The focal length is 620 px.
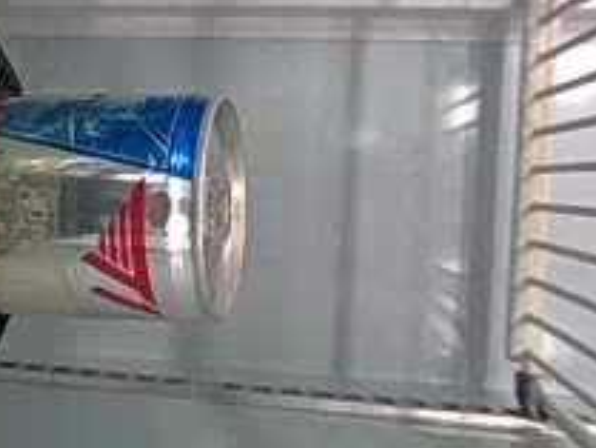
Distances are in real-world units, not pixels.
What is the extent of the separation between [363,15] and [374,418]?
0.627 ft

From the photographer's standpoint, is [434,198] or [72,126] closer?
[72,126]

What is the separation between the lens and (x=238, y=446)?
0.244 metres

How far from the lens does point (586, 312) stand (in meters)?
0.321

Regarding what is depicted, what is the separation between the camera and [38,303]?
5.36 inches

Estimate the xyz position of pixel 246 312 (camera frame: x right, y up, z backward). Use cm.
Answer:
(-2.8, -4.6, -32.6)

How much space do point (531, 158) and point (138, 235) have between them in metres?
0.224

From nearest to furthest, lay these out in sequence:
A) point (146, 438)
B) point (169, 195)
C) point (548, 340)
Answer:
1. point (169, 195)
2. point (146, 438)
3. point (548, 340)

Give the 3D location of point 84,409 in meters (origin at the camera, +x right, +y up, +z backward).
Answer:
(-0.094, -0.081, -0.263)

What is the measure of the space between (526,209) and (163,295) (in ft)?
0.713

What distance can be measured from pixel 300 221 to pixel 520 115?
115 millimetres

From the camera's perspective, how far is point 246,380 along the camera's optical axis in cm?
31.0

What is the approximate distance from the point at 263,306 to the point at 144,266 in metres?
0.203

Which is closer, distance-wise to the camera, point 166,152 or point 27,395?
point 166,152

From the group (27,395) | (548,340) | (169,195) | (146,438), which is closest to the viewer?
(169,195)

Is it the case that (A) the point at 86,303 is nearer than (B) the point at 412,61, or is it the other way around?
(A) the point at 86,303

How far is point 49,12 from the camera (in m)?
0.306

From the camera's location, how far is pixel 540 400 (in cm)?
28.9

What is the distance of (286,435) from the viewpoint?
26.0 cm

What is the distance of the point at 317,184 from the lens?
323mm

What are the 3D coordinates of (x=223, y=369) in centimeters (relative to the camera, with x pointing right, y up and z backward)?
(-4.0, -7.6, -32.4)

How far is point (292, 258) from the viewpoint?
32.6 centimetres
